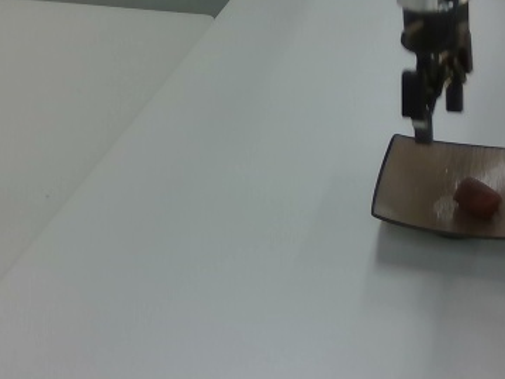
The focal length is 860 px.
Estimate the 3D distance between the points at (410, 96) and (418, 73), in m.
0.029
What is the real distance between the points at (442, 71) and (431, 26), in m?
0.065
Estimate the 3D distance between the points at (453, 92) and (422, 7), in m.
0.170
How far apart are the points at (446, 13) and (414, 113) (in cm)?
12.0
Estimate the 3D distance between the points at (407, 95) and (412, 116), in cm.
2.7
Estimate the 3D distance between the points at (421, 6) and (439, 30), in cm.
3.7
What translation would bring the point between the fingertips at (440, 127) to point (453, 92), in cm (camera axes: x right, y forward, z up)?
2.0, 1.3, 4.7
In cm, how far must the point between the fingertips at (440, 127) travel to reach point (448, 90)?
5.4
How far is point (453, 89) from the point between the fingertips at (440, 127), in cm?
5.5
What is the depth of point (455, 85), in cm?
110.4
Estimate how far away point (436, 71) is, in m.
1.028
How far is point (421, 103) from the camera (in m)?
1.011
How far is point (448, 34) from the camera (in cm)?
99.6
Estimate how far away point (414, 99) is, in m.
1.015
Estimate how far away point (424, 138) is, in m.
1.053
